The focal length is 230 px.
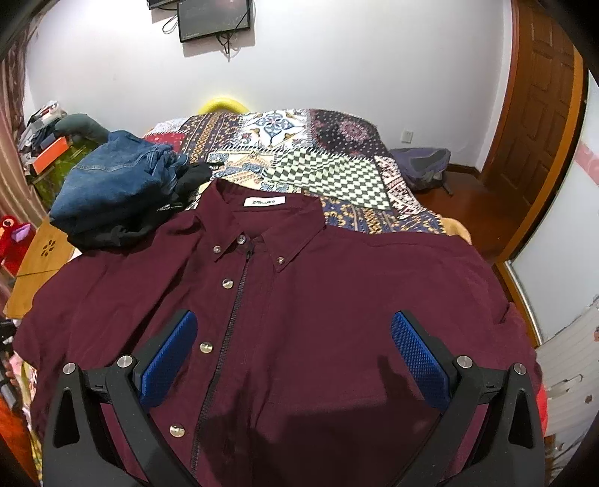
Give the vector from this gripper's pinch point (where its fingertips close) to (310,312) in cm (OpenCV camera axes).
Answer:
(1.8, 3.3, 10.8)

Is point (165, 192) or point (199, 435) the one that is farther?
point (165, 192)

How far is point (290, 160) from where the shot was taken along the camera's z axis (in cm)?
50.8

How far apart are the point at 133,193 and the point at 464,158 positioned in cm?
218.7

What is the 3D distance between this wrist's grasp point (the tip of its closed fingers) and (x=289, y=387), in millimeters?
90

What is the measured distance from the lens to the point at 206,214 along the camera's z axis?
0.960ft

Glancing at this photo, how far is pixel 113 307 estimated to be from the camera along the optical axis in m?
0.209

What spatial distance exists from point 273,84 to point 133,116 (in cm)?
93.3

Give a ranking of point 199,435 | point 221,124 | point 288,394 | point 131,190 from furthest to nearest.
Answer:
point 221,124, point 131,190, point 288,394, point 199,435

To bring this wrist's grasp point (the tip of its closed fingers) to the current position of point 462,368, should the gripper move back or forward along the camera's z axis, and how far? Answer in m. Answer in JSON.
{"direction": "back", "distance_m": 0.072}

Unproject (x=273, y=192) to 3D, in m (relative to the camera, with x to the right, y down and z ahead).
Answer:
(-0.031, -0.088, 0.367)

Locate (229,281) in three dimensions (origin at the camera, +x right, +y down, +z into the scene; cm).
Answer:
(-7.5, 4.1, 26.9)

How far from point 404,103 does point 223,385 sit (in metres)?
1.662

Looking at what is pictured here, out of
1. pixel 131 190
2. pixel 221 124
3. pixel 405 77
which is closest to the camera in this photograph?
pixel 131 190

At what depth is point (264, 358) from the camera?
0.624 ft

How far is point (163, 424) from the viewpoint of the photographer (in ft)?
0.401

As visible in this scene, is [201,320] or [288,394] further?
[201,320]

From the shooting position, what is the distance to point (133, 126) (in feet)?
3.620

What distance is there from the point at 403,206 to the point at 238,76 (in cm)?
118.1

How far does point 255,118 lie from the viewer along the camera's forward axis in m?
0.581

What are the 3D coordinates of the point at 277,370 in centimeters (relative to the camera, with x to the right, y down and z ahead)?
(-1.3, 10.9, 18.3)

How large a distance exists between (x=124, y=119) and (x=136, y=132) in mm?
144

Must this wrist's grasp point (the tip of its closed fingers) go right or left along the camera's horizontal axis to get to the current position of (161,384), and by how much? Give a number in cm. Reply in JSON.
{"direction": "left", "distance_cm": 5.0}

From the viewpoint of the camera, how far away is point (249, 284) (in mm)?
271

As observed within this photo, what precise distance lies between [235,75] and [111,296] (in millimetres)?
1305

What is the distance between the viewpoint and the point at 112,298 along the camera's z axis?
21.9 cm

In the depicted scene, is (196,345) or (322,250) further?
(322,250)
